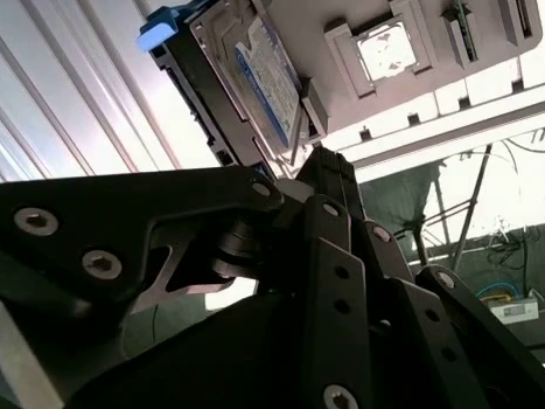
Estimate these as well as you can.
[request] how far is it the spot at pixel <56, 98> to the disk at <264, 80>
A rough figure will do.
[reply] 0.22 metres
[request] Can you tell how far the disk at <264, 80> is from the camera? A rough figure will do.
[reply] 0.25 metres
[request] What is the distance between the camera and the spot at pixel <202, 144>? A rough figure will do.
[reply] 0.39 metres
[request] What's the depth to the spot at pixel <103, 2>? A rough figure will do.
[reply] 0.34 metres
[request] Guess how far the spot at pixel <468, 166> is from the lens. A rough figure will do.
[reply] 1.28 metres
[request] What distance is the spot at pixel <198, 157> from the camera at? A rough figure will do.
[reply] 0.40 metres
